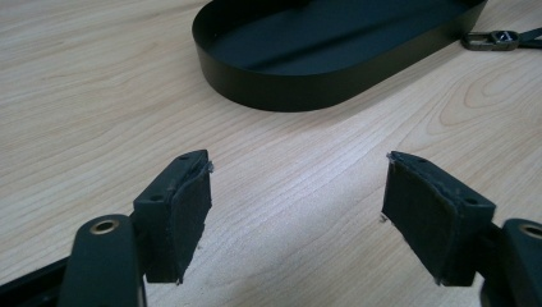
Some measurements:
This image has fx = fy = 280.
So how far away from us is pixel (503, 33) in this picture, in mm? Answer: Its depth is about 241 millimetres.
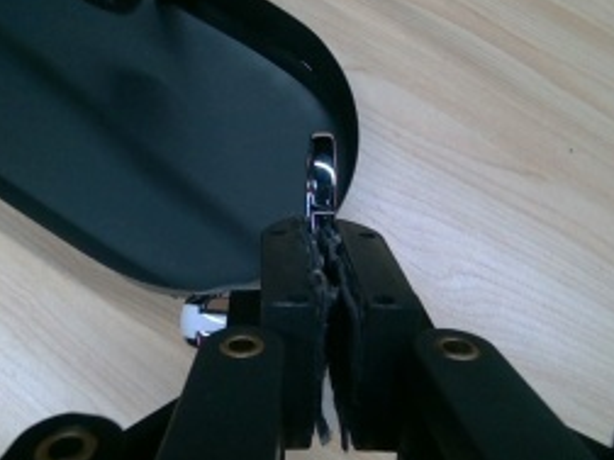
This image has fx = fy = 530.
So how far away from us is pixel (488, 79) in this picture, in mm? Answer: Its depth is about 305 millimetres.
